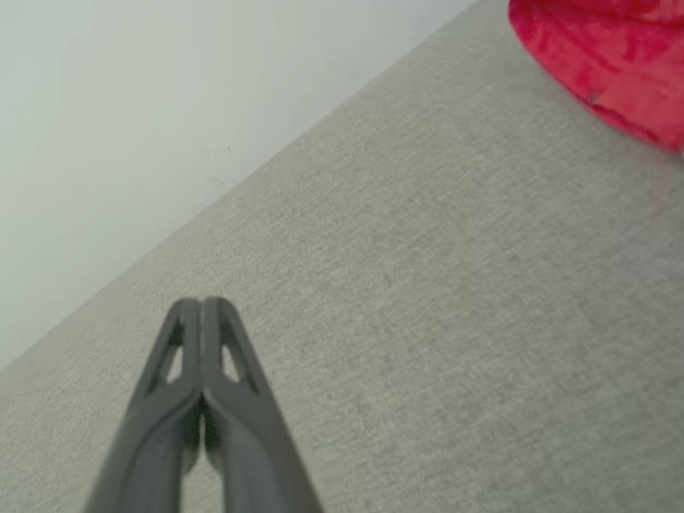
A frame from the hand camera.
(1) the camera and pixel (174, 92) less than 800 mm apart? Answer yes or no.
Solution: yes
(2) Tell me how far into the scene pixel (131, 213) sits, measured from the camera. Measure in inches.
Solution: 26.0 in
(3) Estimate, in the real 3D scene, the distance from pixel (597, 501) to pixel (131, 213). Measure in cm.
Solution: 61.4 cm
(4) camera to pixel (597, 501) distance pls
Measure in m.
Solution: 0.163 m
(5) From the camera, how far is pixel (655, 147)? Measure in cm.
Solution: 23.3 cm
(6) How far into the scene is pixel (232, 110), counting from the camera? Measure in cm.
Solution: 62.2 cm
